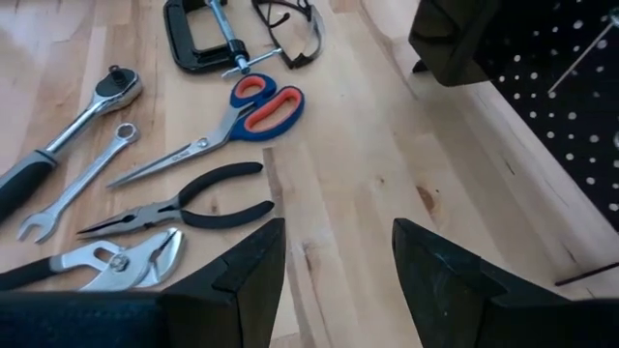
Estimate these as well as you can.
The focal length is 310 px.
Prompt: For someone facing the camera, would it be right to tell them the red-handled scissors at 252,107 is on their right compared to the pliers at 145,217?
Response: no

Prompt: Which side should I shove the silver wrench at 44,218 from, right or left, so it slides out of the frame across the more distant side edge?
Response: left

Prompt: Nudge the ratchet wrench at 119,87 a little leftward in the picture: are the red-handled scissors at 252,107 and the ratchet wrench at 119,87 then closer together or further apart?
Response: further apart

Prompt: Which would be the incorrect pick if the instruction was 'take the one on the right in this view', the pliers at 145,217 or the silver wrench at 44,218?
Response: the silver wrench

